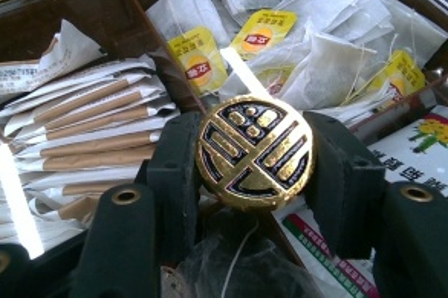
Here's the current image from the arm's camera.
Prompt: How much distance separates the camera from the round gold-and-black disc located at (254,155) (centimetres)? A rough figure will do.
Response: ~8 cm

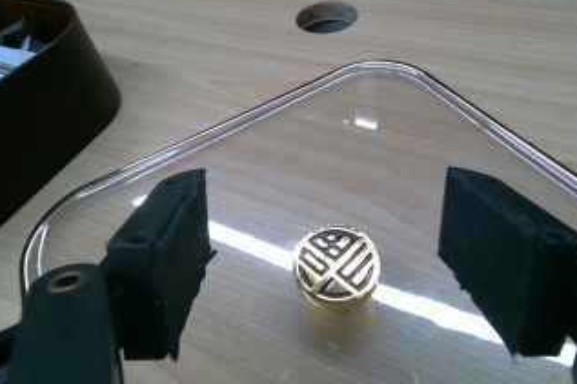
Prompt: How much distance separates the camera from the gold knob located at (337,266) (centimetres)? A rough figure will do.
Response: ~15 cm

